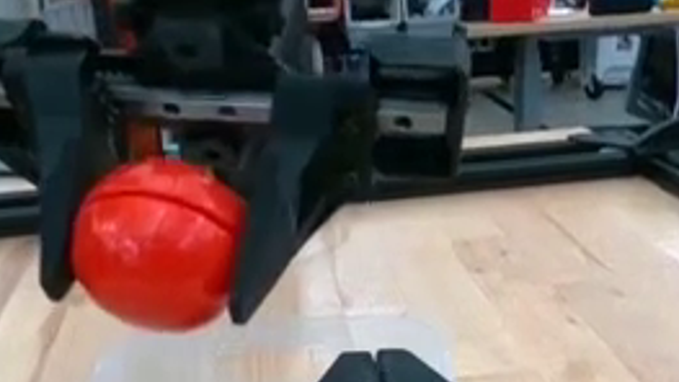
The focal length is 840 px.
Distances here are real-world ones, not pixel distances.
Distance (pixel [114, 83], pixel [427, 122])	11 cm
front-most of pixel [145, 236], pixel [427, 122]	Pixel [145, 236]
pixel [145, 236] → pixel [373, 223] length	47 cm
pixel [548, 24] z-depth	240 cm
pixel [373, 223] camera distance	70 cm
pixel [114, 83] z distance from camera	29 cm
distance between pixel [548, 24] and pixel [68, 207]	230 cm
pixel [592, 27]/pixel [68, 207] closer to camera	Pixel [68, 207]
